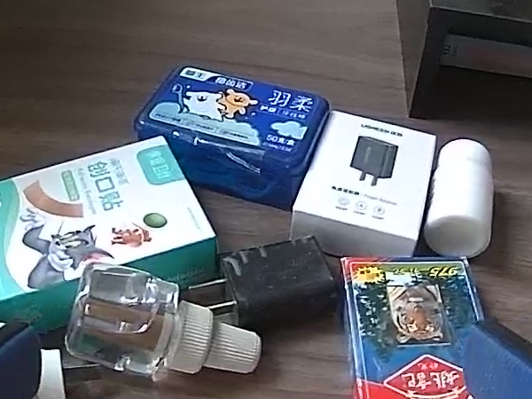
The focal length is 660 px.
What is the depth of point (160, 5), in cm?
46.8
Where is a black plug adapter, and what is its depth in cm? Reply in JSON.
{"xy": [277, 285], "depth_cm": 26.9}
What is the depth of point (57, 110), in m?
0.379
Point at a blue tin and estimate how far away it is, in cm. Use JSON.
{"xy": [233, 123], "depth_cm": 32.4}
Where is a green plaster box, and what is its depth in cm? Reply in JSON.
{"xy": [89, 232], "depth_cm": 27.2}
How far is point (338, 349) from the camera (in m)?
0.271
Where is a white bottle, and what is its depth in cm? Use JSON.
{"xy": [459, 197], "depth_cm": 29.7}
